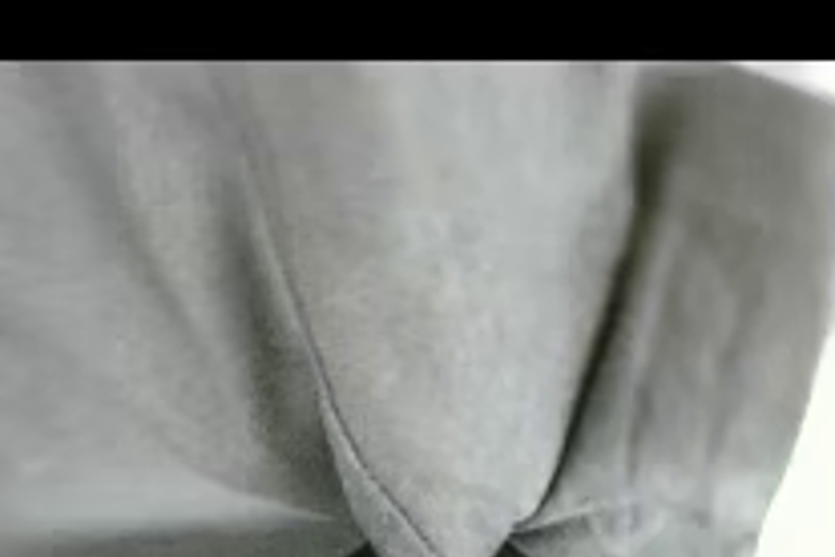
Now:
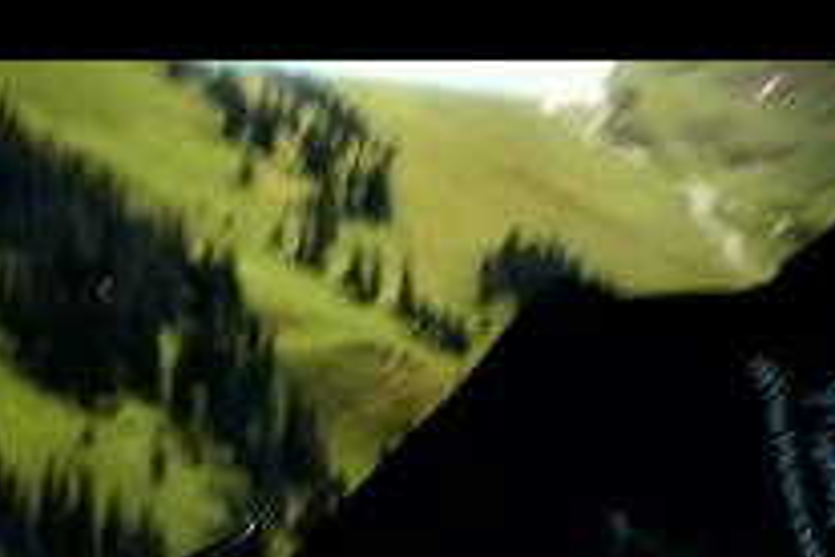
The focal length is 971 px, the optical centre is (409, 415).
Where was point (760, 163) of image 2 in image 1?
out of view
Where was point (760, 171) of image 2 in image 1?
out of view
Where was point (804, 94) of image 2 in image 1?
out of view
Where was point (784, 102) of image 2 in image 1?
out of view
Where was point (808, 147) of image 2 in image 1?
out of view
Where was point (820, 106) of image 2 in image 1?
out of view
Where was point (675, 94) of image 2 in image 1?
out of view
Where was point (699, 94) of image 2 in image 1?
out of view
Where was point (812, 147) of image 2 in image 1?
out of view
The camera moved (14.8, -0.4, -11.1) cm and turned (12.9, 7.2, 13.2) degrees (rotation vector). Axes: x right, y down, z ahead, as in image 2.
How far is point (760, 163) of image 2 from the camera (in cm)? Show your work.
Match in image 1: out of view, so can't triangulate
Estimated depth ≈ 51.0 cm
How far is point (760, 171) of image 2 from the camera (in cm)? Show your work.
Match in image 1: out of view, so can't triangulate
Estimated depth ≈ 50.9 cm
